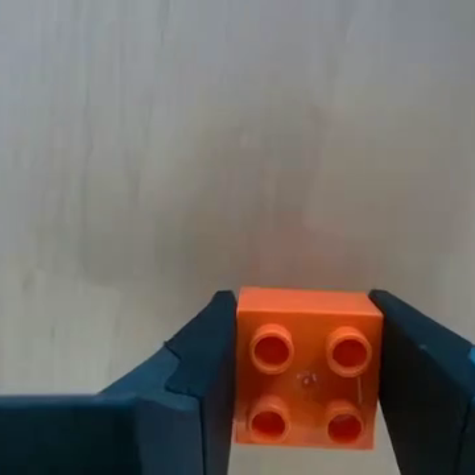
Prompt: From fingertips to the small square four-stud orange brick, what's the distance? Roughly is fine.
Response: Roughly 22 millimeters

